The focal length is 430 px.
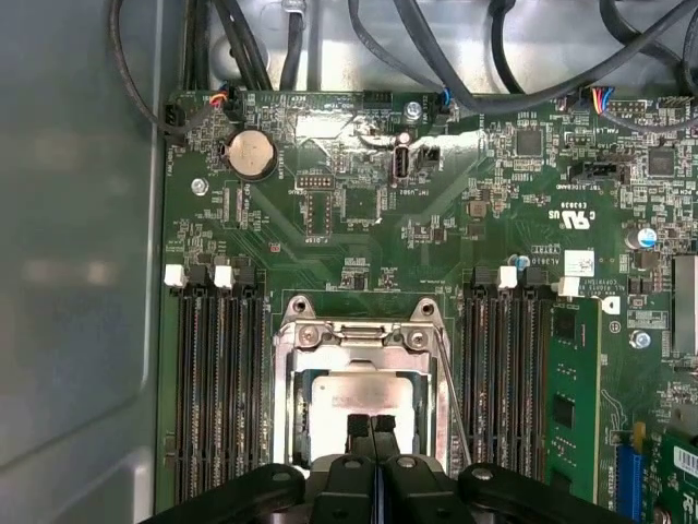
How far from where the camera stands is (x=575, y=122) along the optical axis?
0.190 metres

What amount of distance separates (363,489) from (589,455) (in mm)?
103

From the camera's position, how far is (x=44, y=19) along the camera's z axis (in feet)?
0.398

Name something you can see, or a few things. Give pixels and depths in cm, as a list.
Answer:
- green card (572, 404): 16.4 cm
- grey case wall (77, 273): 13.9 cm
- silvery cpu cover (360, 342): 18.3 cm
- coin battery (252, 152): 18.7 cm

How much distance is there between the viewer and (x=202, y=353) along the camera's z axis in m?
0.188

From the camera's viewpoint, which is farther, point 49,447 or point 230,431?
point 230,431

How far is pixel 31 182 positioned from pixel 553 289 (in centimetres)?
18.4

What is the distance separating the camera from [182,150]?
0.193 metres

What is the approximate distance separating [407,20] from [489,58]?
0.272 feet

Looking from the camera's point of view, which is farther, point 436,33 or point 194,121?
point 436,33

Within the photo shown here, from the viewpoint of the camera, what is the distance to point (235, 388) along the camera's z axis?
18.8cm

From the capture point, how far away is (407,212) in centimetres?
19.1

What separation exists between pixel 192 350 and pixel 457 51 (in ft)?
0.609

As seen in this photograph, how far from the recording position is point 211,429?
0.187m

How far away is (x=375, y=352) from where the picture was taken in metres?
0.183

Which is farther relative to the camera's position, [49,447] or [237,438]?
[237,438]

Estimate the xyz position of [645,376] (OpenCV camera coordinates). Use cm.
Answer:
(13.0, 4.7, 18.6)

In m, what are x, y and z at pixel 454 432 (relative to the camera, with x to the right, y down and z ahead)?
(0.047, 0.072, 0.186)
